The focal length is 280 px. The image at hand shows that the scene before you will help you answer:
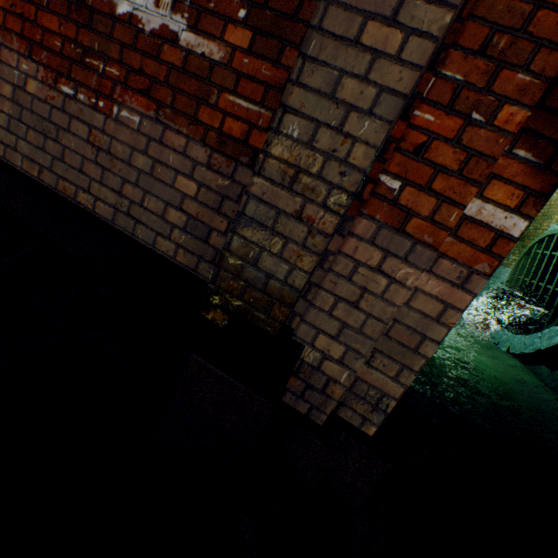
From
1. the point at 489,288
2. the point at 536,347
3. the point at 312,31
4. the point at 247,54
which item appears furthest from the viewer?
the point at 489,288

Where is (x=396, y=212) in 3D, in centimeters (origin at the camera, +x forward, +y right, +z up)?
(116, 49, 28)

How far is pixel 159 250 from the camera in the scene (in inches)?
64.8

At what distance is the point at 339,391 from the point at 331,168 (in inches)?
40.5

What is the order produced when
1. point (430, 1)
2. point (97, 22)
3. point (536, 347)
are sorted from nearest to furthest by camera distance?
1. point (430, 1)
2. point (97, 22)
3. point (536, 347)

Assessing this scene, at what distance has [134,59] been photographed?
1478 millimetres

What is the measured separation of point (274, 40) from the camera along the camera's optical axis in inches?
50.0

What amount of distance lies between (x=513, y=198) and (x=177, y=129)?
1.61m

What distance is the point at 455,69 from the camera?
1023 millimetres

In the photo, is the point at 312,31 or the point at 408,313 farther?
the point at 408,313

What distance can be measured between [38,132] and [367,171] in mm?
2011

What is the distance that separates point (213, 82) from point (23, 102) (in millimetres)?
1320

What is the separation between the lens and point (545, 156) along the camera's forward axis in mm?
1117

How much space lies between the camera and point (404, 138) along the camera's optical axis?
1107 millimetres

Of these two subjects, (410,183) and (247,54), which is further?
(247,54)

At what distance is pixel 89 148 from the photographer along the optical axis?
1657 mm

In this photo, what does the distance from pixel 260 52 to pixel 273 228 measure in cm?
83

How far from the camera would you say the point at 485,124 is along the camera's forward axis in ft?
3.37

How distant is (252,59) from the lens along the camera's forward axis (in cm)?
131

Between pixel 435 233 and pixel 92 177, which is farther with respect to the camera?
pixel 92 177

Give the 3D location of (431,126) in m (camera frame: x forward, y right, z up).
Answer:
(1.07, 0.59, 0.59)

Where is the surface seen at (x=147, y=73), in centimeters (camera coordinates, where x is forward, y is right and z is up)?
(147, -69, 108)

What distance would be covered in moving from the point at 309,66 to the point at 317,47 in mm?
66
